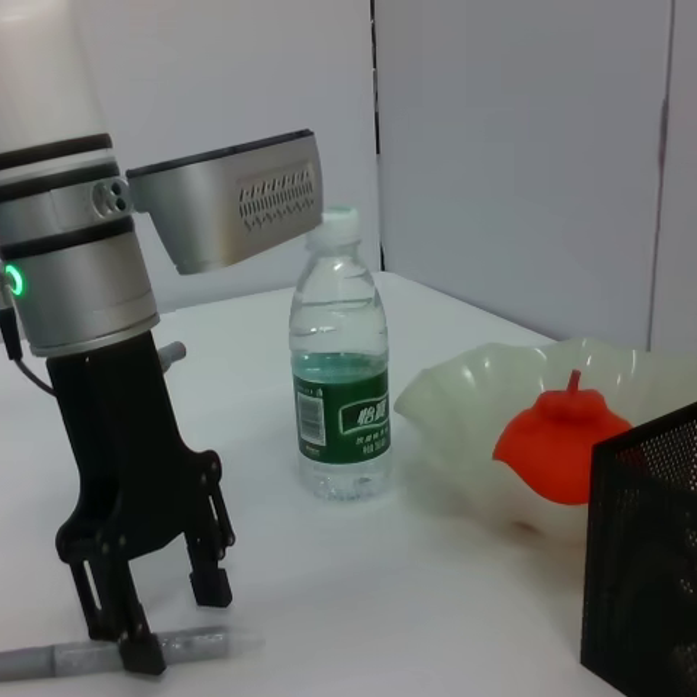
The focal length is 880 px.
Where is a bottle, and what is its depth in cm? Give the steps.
Location: (341, 372)
Edge pixels: (334, 209), (344, 500)
Span in pixels = √((344 - 334)² + (500 - 209)²) = 291 px
True span ≈ 17.8 cm
Distance from the camera = focal length × true span / span in pixels = 880 × 17.8 / 291 = 53.8 cm
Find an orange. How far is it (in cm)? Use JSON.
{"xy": [562, 443], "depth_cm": 48.9}
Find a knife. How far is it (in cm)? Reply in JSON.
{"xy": [68, 662], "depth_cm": 40.7}
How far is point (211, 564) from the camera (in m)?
0.440
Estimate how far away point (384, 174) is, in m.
1.004
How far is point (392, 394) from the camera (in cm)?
70.6
